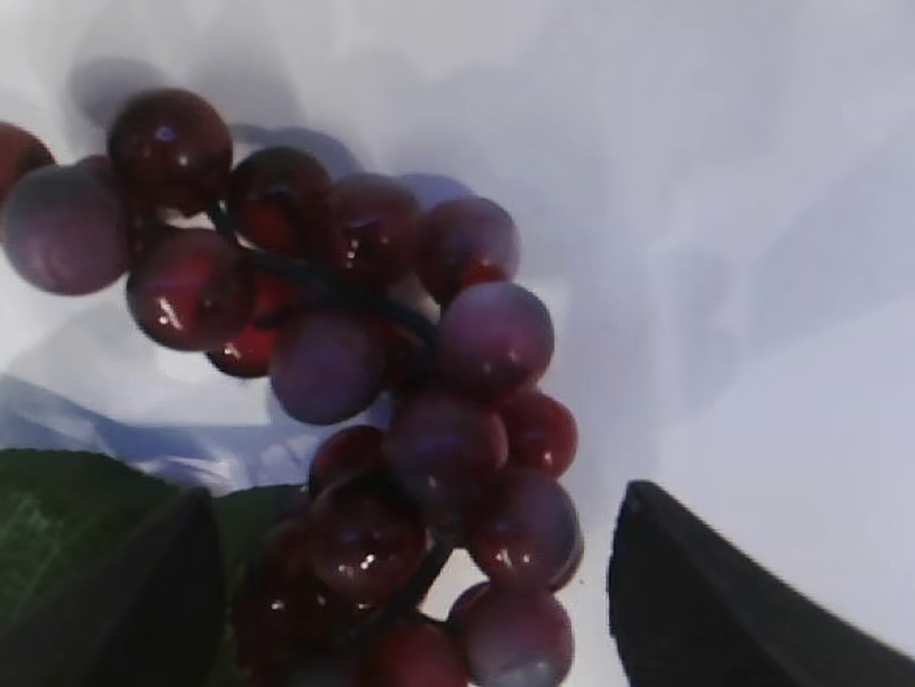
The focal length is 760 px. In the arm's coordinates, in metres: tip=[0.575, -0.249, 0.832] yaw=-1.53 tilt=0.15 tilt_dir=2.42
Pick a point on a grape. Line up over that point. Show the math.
Grape: at (386, 470)
Spot straight below the gripper: (410, 505)
Error right in the picture: about -0.004 m
Error up in the picture: about 0.007 m
Picture right, in the arm's axes = (cos(yaw), sin(yaw)) = (cos(-1.53), sin(-1.53)) = (0.041, -0.999)
Picture up, in the arm's axes = (-sin(yaw), cos(yaw)) = (0.999, 0.041)
Move = error right * picture right + error up * picture up = -0.004 * (0.041, -0.999) + 0.007 * (0.999, 0.041) = (0.007, 0.004) m
New position = tip + move = (0.575, -0.249) + (0.007, 0.004) = (0.582, -0.245) m
Length of the move = sqrt(0.007^2 + 0.004^2) = 0.008 m
Lined up already (within 0.02 m)? 0.008 < 0.02, so yes
